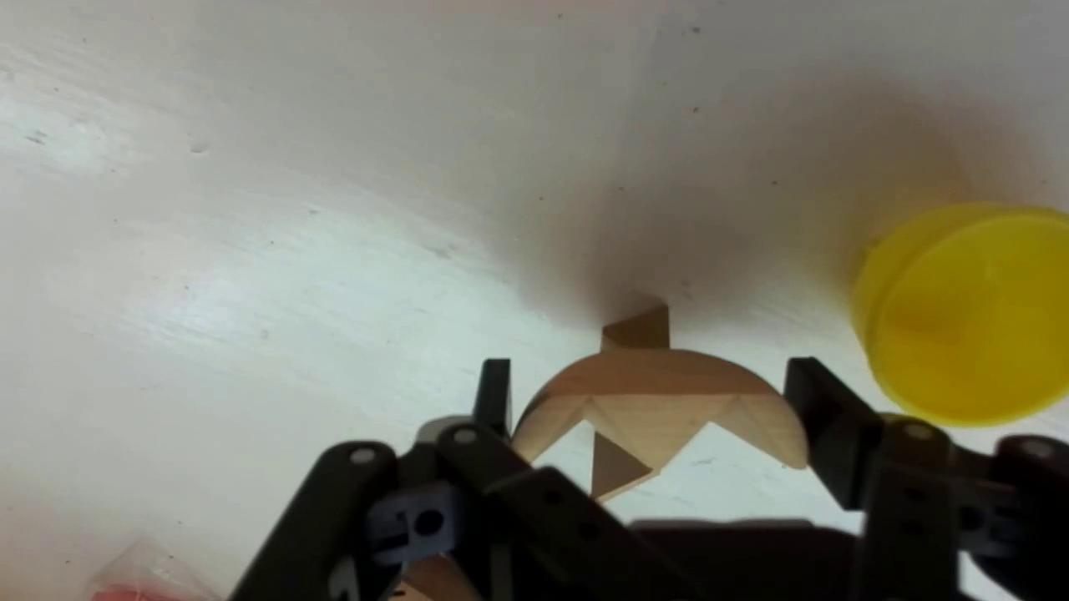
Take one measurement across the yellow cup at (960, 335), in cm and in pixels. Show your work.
Physical span ≈ 5.6 cm
Opposite edges: (960, 204), (960, 425)
Span in pixels = 425 - 204 = 221 px
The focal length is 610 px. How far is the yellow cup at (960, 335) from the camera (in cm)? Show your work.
Distance = focal length * physical span / span in pixels = 610 * 5.6 / 221 = 15.5 cm
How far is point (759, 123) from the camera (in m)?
0.17
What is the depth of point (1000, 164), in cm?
16.9
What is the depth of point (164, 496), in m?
0.24
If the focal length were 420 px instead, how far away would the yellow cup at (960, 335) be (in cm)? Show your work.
Distance = focal length * physical span / span in pixels = 420 * 5.6 / 221 = 10.6 cm
